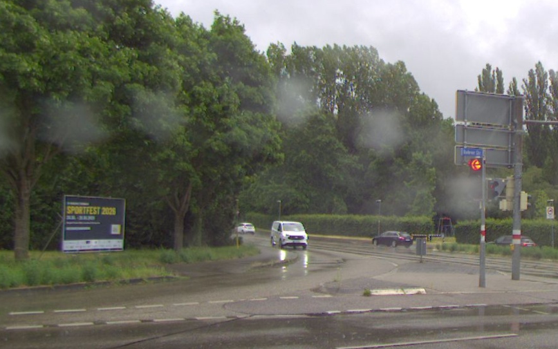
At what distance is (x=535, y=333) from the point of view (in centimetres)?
856

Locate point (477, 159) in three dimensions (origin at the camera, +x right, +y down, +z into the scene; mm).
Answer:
(5484, -444, 17076)

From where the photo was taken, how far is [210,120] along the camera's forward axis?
96.7ft

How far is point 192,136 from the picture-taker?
29825 mm

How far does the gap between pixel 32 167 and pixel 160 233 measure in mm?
20884

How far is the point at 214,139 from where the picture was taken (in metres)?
28.6

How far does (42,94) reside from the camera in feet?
65.6

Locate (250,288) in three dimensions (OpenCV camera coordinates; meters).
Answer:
(-0.64, 2.60, 15.24)

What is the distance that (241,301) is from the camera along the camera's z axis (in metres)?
12.9

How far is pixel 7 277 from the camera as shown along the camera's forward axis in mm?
16126

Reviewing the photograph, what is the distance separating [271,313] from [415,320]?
8.99ft

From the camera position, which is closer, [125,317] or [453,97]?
[125,317]

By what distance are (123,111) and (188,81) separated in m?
9.95

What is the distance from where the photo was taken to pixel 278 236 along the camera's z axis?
4857 centimetres

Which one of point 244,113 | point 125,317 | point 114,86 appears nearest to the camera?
point 125,317

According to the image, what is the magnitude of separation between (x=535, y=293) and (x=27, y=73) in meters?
14.9

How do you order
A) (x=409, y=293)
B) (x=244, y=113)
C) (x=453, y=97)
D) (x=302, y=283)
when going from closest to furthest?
(x=409, y=293) < (x=302, y=283) < (x=453, y=97) < (x=244, y=113)

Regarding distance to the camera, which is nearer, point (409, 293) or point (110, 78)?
point (409, 293)

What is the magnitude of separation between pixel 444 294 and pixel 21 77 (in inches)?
514

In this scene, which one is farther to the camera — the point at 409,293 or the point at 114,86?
the point at 114,86

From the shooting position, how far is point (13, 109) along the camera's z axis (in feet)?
77.4

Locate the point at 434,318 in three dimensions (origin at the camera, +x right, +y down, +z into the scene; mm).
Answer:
(2654, 2376, 10499)

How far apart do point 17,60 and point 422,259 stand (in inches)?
627
